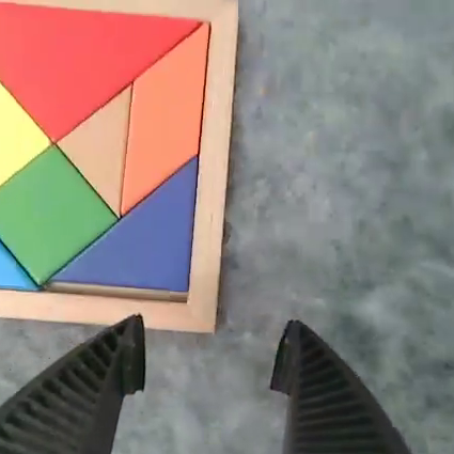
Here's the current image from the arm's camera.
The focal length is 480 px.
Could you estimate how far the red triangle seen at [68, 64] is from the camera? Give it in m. That's 0.173 m.
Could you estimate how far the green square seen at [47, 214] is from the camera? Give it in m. That's 0.168 m.
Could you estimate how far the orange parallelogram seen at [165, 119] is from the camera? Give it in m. That's 0.172 m.
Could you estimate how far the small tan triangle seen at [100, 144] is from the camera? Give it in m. That's 0.171 m.
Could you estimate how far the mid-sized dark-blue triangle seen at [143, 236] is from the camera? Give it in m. That's 0.169 m.
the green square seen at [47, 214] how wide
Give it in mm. Somewhere near 35 mm.
